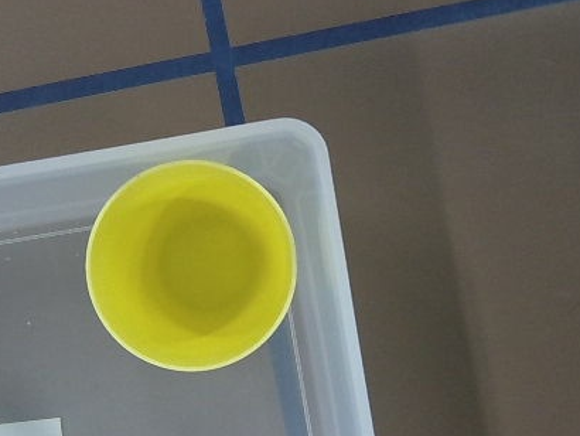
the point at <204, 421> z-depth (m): 0.311
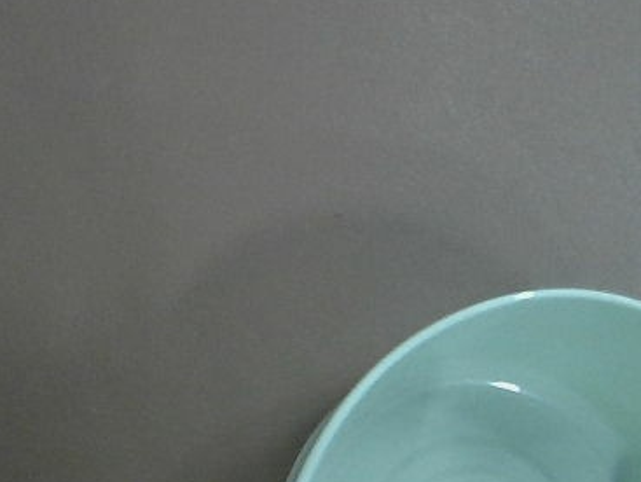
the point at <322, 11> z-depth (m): 0.212
